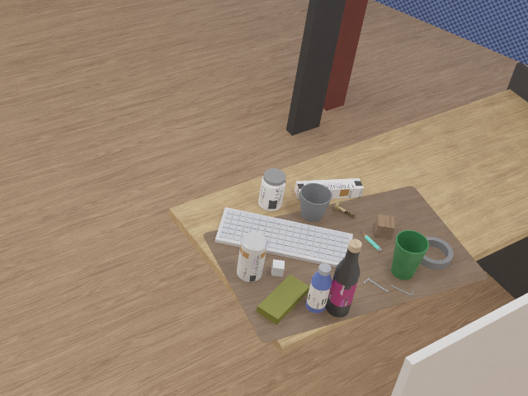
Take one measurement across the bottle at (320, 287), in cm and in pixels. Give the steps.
Physical span ≈ 4.8 cm
Endpoints: (310, 285), (329, 290)
Span in pixels = √((329 − 310)² + (290 − 285)²) = 20 px
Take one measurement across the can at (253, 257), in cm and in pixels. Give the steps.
Physical span ≈ 6.1 cm
Endpoints: (239, 255), (264, 259)
Span in pixels = √((264 − 239)² + (259 − 255)²) = 25 px
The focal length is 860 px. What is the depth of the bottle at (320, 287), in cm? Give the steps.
Depth = focal length × physical span / span in pixels = 860 × 4.8 / 20 = 206.4 cm
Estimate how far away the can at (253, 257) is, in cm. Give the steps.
Depth = focal length × physical span / span in pixels = 860 × 6.1 / 25 = 209.8 cm
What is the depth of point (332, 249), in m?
2.30
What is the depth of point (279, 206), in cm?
240.0
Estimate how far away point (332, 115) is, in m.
4.08
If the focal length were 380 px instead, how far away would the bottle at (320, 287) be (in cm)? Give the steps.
Depth = focal length × physical span / span in pixels = 380 × 4.8 / 20 = 91.2 cm
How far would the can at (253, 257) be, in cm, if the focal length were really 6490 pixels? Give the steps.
Depth = focal length × physical span / span in pixels = 6490 × 6.1 / 25 = 1583.6 cm
